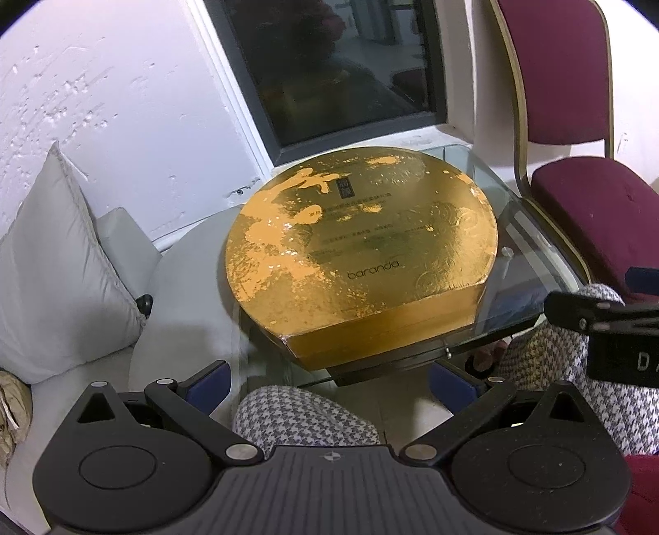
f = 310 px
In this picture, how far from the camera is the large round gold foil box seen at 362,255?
approximately 34.5 cm
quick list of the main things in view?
gold box, glass table, sofa, pillow, chair, window, gripper
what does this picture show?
A shiny gold box sits on a glass table between a grey sofa and a maroon chair, with a black gripper in the foreground.
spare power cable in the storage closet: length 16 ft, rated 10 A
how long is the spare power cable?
16 ft
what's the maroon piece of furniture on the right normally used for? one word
sitting
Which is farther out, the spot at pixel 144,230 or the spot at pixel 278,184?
the spot at pixel 144,230
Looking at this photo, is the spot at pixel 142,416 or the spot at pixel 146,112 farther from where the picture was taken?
the spot at pixel 146,112
